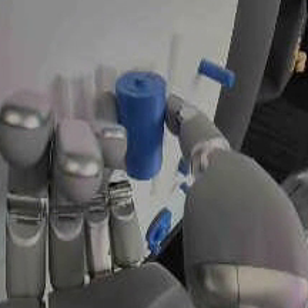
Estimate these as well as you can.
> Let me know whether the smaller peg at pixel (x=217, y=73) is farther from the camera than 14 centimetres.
Yes
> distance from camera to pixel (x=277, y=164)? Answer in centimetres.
135.9 centimetres
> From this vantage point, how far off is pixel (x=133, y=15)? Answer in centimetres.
12.9 centimetres
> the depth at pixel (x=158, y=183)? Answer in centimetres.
27.1 centimetres
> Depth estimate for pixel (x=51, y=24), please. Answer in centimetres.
9.1 centimetres
